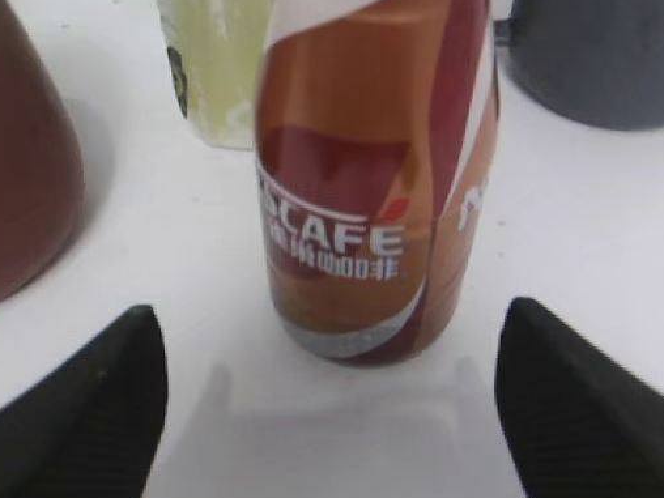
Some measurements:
**Question:** nearer the camera? the surface at (x=93, y=26) or the surface at (x=468, y=496)
**Answer:** The surface at (x=468, y=496)

**Question:** What's the camera depth reading for the surface at (x=62, y=118), in centimeters?
**Answer:** About 19.2 cm

**Question:** How much distance separates the camera from the surface at (x=526, y=439), in centimeters?
**Answer:** About 10.8 cm

**Question:** The surface at (x=217, y=375) — depth, in centimeters?
**Answer:** About 17.8 cm

**Question:** Which is closer to where the photo was taken from, the surface at (x=153, y=421) or the surface at (x=71, y=51)?
**Answer:** The surface at (x=153, y=421)

**Question:** Estimate, in the real 3D scene, the distance from the surface at (x=62, y=118) to the surface at (x=468, y=496). Give it in centimeters.
**Answer:** About 15.4 cm

